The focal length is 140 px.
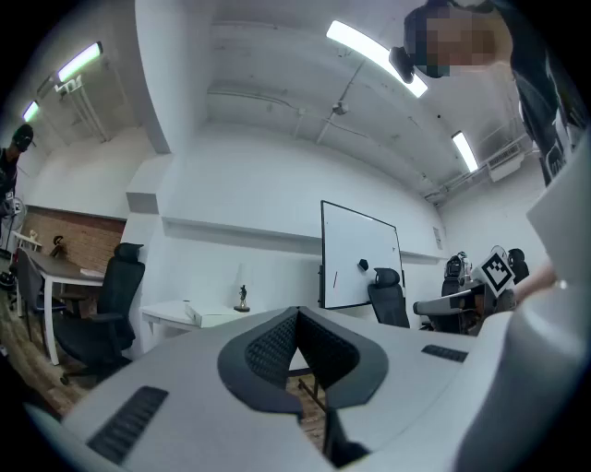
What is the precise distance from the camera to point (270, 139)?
1784mm

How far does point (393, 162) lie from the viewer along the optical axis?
2277 millimetres

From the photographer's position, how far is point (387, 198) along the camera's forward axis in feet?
7.47

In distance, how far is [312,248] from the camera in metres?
1.63

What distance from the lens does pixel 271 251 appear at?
4.807ft

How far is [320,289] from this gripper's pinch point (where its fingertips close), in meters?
0.97

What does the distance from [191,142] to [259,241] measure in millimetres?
1594

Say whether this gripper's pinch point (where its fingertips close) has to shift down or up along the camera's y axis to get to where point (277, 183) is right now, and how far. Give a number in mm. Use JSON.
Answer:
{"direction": "up", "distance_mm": 662}

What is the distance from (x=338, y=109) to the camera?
52.38 inches

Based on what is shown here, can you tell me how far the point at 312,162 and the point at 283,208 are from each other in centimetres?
94.9

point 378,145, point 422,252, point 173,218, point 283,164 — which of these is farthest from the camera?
point 422,252

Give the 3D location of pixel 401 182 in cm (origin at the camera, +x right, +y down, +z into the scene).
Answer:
(251.3, -128.3, 274.5)

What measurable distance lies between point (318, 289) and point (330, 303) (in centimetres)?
52.0

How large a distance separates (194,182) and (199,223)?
1.570ft

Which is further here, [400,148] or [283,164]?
[400,148]

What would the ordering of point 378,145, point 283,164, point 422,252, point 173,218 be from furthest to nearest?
point 422,252, point 378,145, point 283,164, point 173,218

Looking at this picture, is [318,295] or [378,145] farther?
[378,145]

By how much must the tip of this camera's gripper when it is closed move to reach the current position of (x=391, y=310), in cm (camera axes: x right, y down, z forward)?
(81.1, 59.2, 86.9)

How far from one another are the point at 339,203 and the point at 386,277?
3.573 ft

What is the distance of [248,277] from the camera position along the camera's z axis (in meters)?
1.07

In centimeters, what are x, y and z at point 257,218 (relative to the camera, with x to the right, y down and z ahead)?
(-38.7, -17.6, 135.6)

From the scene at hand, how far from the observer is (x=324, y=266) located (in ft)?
3.46

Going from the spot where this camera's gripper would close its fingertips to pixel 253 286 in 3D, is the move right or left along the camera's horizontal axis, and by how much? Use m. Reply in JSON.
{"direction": "left", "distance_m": 0.426}

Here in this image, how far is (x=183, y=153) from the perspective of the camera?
4.125ft

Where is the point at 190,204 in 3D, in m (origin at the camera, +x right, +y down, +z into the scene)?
(-1.044, -0.312, 1.175)

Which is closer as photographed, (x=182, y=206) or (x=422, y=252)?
(x=182, y=206)

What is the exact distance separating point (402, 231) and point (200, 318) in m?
2.86
